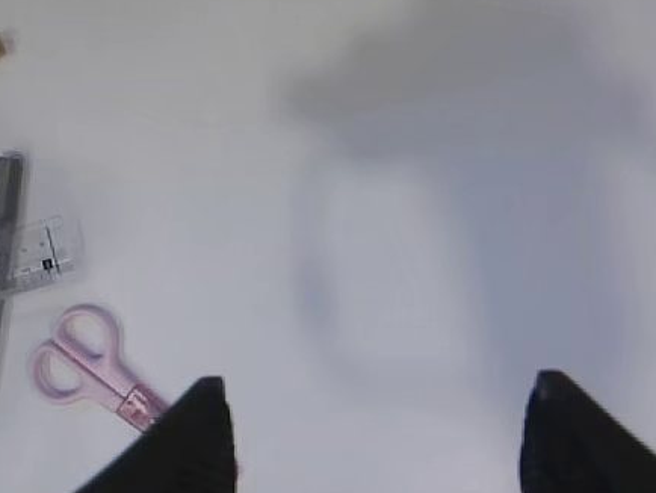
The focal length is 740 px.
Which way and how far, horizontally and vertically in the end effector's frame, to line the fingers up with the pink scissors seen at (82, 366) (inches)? left 5.9, down 5.9
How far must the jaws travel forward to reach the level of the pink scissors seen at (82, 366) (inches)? 9.2
